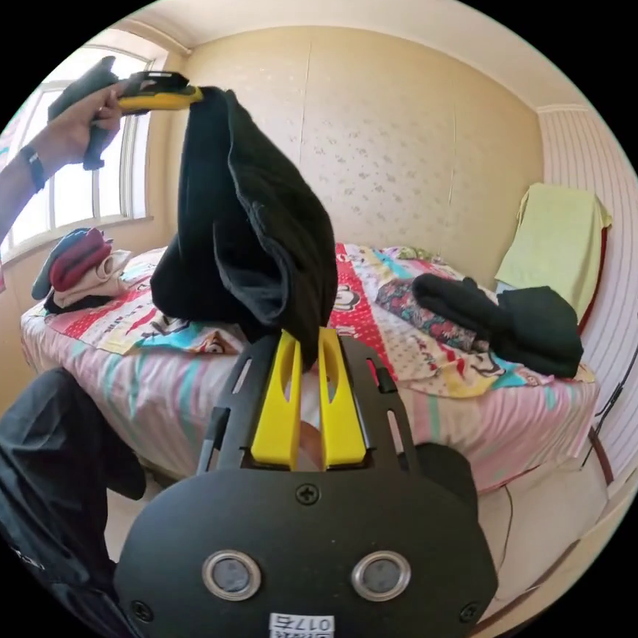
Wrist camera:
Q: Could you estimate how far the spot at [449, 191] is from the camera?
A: Close to 162 cm.
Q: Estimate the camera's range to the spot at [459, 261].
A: Around 191 cm.
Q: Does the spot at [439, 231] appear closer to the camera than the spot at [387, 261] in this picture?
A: No.
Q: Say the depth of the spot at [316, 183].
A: Looks like 173 cm.
